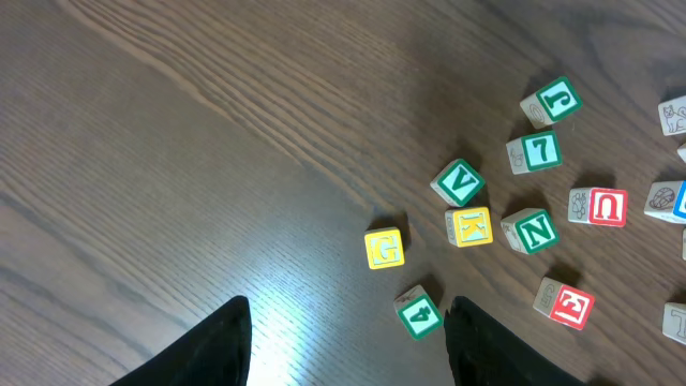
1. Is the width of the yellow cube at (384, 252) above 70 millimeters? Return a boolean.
false
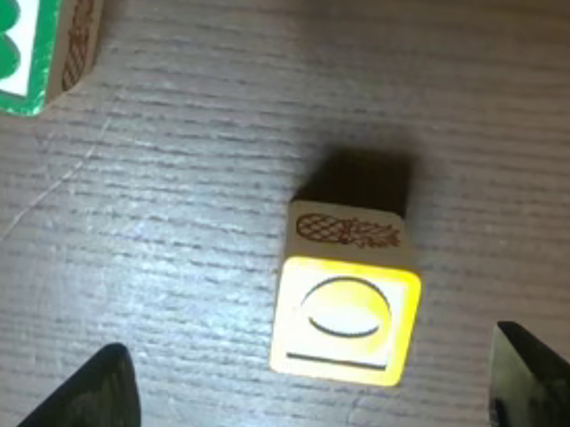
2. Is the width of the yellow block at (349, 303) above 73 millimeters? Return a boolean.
false
